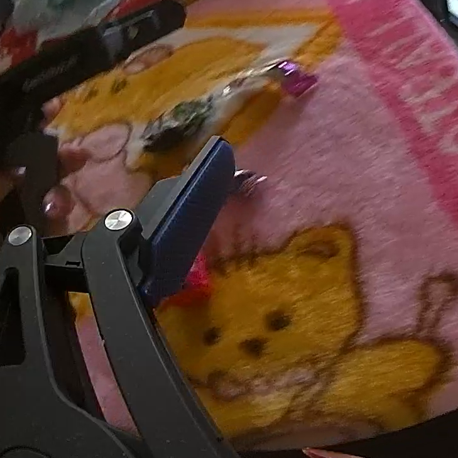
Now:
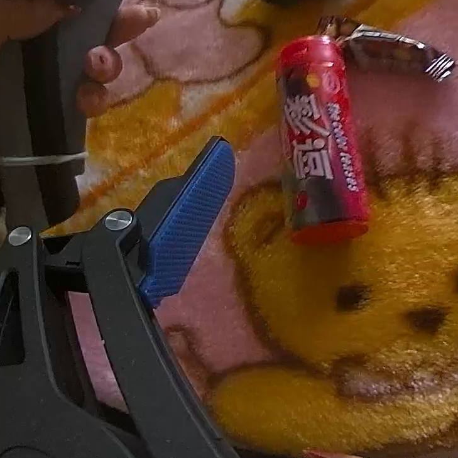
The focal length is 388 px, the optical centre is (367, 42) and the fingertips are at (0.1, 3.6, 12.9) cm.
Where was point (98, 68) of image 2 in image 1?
[51, 216]
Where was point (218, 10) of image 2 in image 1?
[124, 161]
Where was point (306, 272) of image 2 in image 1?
[186, 323]
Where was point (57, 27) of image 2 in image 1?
[18, 194]
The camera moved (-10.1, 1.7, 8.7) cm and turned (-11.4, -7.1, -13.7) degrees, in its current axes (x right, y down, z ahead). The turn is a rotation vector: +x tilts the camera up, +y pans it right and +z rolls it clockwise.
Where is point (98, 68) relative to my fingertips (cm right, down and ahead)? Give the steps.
Same point in image 1: (51, 216)
Lens distortion: too large to triangulate
Depth by eye ≈ 13.9 cm
Right of the camera ≈ -11.8 cm
Down from the camera ≈ 1.1 cm
From the fingertips = (right, down, depth) - fingertips = (-11.8, 1.1, 13.9) - (0.1, 3.6, 12.9) = (-11.9, -2.5, 1.0) cm
If I closed now, would that point be between the fingertips? no
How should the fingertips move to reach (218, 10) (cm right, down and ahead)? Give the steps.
Same point in image 1: (124, 161)
Lens distortion: too large to triangulate
Depth by eye ≈ 25.5 cm
Right of the camera ≈ -10.4 cm
Down from the camera ≈ -2.2 cm
From the fingertips = (right, down, depth) - fingertips = (-10.4, -2.2, 25.5) - (0.1, 3.6, 12.9) = (-10.5, -5.8, 12.6) cm
If I closed now, would that point be between the fingertips? no
